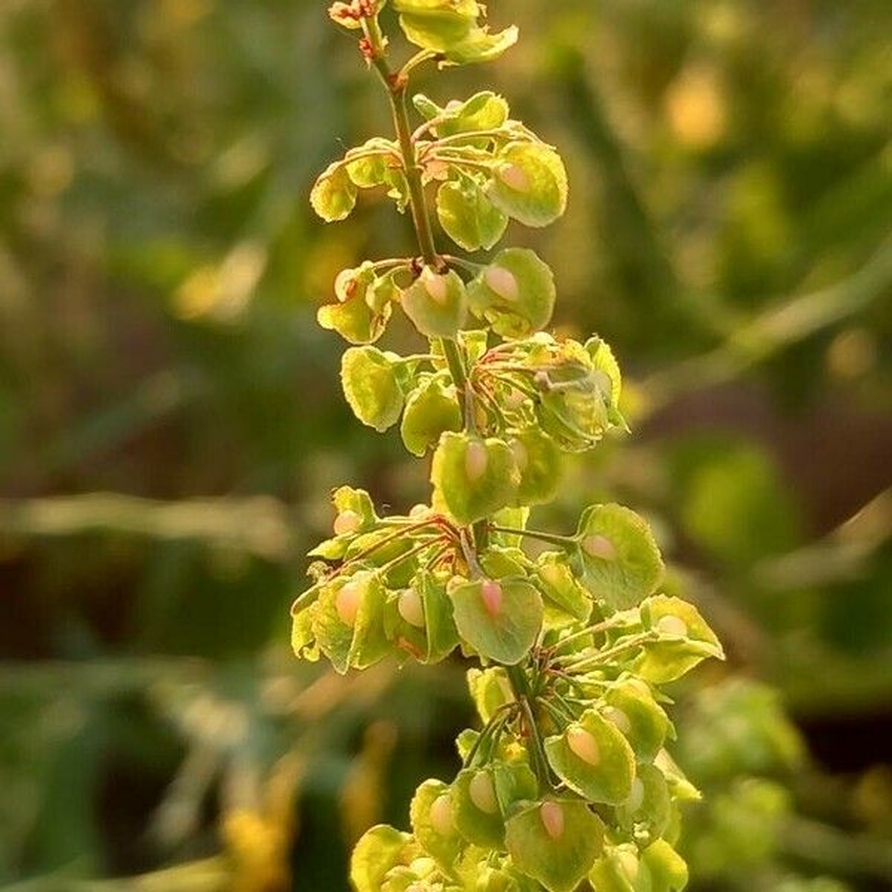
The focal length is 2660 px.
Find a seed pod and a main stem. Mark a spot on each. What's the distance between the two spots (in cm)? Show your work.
Seed pod: at (619, 555), depth ≈ 14.6 cm
Main stem: at (421, 214), depth ≈ 13.7 cm
Difference in the image plane ≈ 2.1 cm
Depth difference = 14.6 - 13.7 = 0.9 cm
Total distance = √(difference in the image plane² + depth difference²) = √(2.1² + 0.9²) = 2.3 cm
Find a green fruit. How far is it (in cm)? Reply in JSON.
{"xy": [473, 476], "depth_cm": 13.8}
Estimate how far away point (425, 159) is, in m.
0.14
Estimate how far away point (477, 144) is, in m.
0.14
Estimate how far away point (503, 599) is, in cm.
14.0
